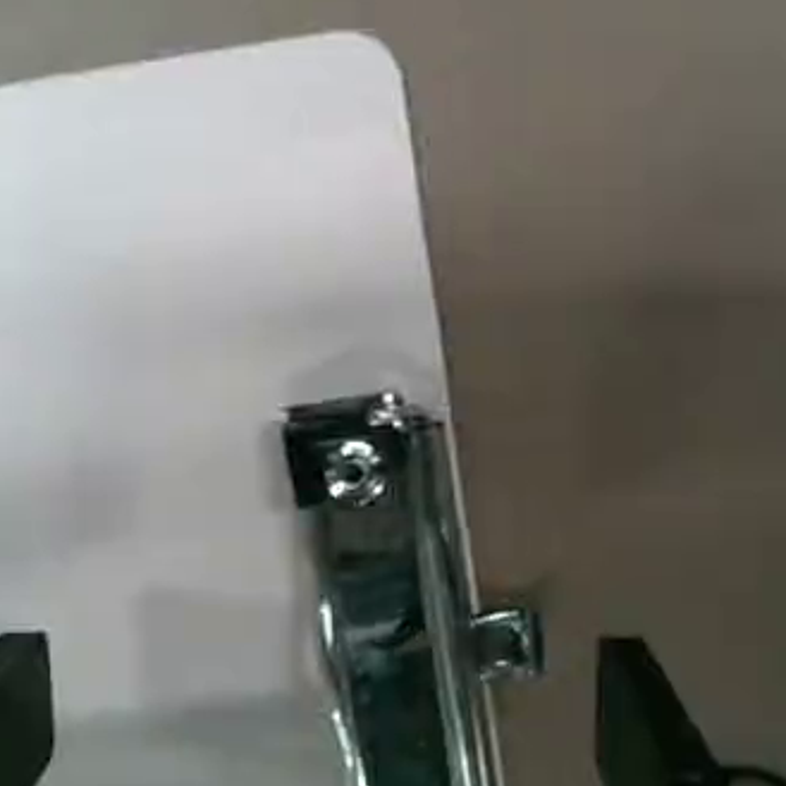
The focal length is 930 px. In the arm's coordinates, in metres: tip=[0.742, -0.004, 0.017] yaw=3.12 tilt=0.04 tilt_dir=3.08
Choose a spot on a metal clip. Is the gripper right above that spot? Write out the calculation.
Metal clip: at (409, 646)
Spot straight below the gripper: (331, 628)
Error right in the picture ≈ 0.013 m
Error up in the picture ≈ -0.004 m
Picture right, in the arm's axes = (cos(yaw), sin(yaw)) = (cos(3.12), sin(3.12)) = (-1.000, 0.022)
Picture up, in the arm's axes = (-sin(yaw), cos(yaw)) = (-0.022, -1.000)
Move = error right × picture right + error up × picture up = 0.013 × (-1.000, 0.022) + (-0.004) × (-0.022, -1.000) = (-0.013, 0.004) m
Goal = tip + move = (0.742, -0.004) + (-0.013, 0.004) = (0.729, 0.000) m
Length of the move = √((-0.013)² + 0.004²) = 0.014 m
Lined up (within 0.02 m)? 0.014 < 0.02, so yes
